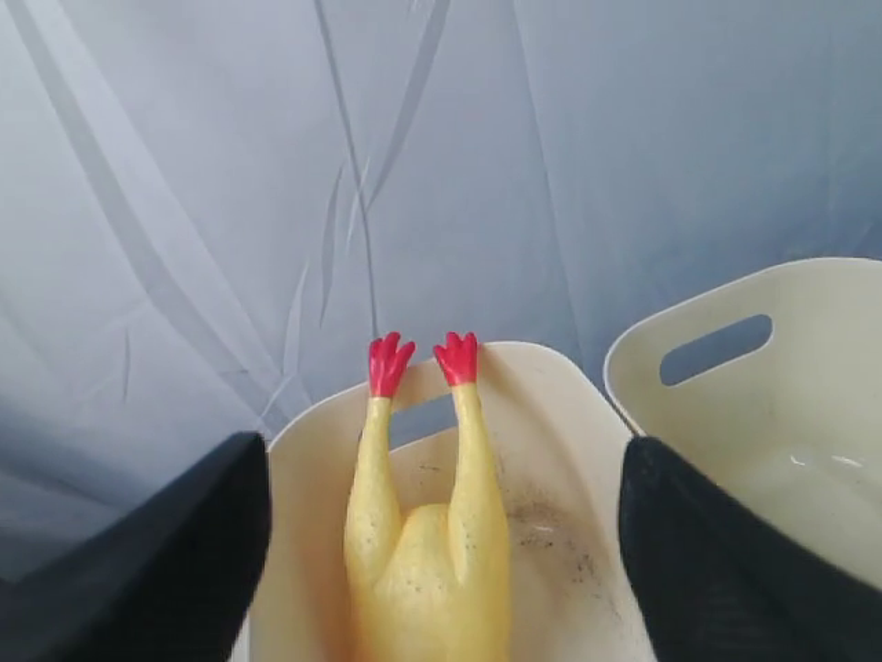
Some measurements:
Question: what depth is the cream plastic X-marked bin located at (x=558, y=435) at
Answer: 0.387 m.

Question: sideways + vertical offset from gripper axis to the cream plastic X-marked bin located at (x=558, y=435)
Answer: 0.066 m to the right, then 0.136 m down.

